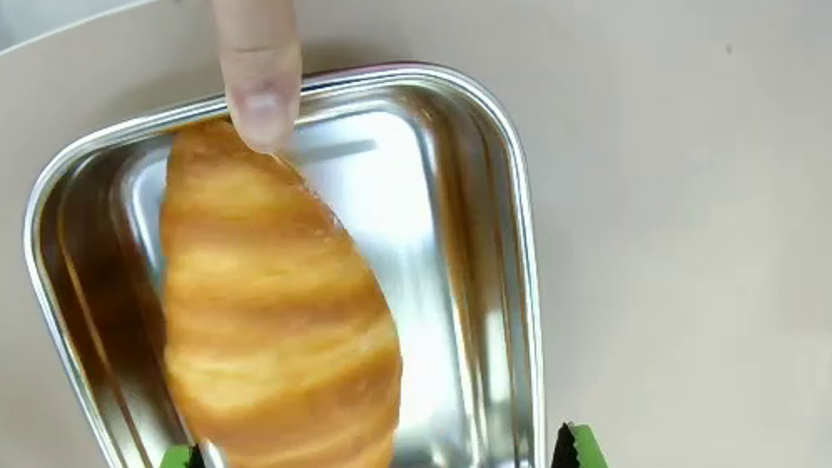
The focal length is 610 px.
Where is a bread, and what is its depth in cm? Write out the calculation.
Location: (284, 350)
Edge pixels: (167, 336), (395, 329)
Span in pixels = sqrt((395 - 167)**2 + (336 - 329)**2) = 228 px
True span ~ 6.3 cm
Depth = focal length * true span / span in pixels = 610 * 6.3 / 228 = 16.9 cm
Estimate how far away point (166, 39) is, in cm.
17.4
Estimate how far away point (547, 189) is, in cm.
20.1
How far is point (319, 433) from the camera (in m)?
0.165
